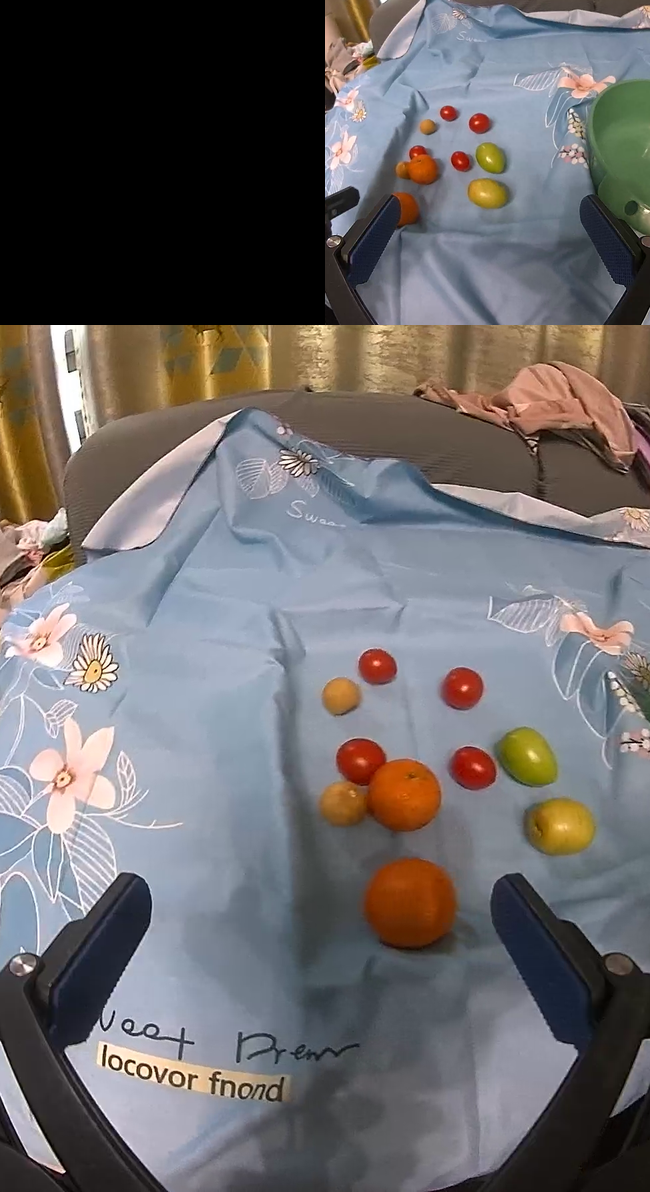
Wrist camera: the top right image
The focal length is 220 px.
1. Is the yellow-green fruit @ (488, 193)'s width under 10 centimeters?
Yes.
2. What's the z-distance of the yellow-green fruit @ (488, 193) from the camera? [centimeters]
23.0 centimeters.
